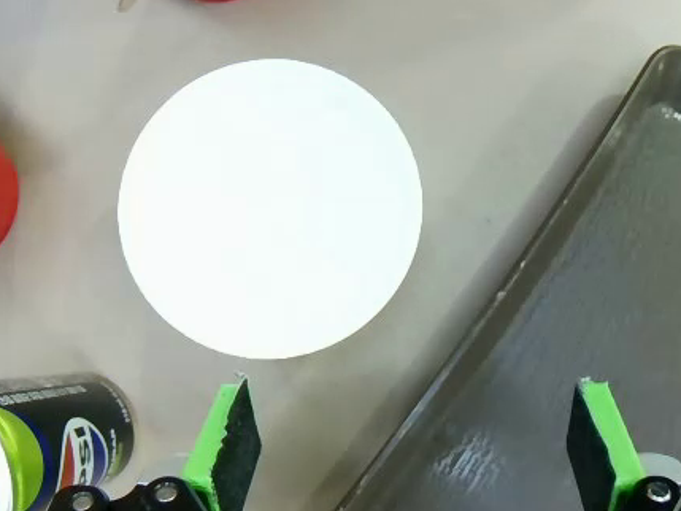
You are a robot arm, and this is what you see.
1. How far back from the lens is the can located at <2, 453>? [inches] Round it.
5 in.
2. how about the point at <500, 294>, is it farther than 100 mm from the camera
Yep.
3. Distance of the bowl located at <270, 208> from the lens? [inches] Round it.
8 in.
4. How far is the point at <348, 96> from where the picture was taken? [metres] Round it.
0.21 m.
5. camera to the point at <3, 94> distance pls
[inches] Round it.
10 in.
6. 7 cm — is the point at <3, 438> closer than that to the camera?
Nope.
